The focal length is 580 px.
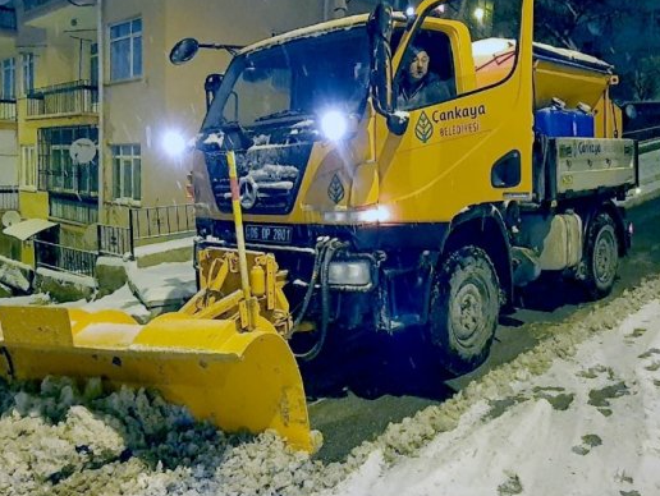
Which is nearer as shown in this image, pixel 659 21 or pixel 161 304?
pixel 161 304

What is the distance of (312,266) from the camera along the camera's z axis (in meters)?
4.31

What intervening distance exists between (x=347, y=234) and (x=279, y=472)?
5.48ft

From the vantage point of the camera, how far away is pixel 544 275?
27.5 feet

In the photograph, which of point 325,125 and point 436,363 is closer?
point 325,125

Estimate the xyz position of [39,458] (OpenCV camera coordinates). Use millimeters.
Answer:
(-1665, 1203, 3399)

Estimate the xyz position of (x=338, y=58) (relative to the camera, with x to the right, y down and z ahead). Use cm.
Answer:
(7, -156, 471)

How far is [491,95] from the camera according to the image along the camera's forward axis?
4.71 meters

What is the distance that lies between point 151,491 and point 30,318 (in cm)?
129

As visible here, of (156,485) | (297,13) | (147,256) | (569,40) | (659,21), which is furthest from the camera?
(659,21)

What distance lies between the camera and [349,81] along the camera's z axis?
4563mm

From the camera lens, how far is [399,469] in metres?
3.49

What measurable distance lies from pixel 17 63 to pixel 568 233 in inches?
857

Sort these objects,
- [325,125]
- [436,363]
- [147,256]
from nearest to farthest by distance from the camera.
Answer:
[325,125] < [436,363] < [147,256]

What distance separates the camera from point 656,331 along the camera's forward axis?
5.70 meters

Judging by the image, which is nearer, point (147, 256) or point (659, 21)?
point (147, 256)

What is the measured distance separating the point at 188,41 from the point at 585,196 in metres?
4.78

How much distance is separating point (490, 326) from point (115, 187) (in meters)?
12.5

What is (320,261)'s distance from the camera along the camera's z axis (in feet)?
13.7

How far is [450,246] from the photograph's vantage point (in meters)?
4.89

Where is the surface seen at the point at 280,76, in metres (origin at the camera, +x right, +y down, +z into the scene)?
(-0.45, -1.57, 5.24)

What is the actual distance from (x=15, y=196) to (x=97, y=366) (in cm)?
2035

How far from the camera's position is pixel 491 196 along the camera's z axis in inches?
195
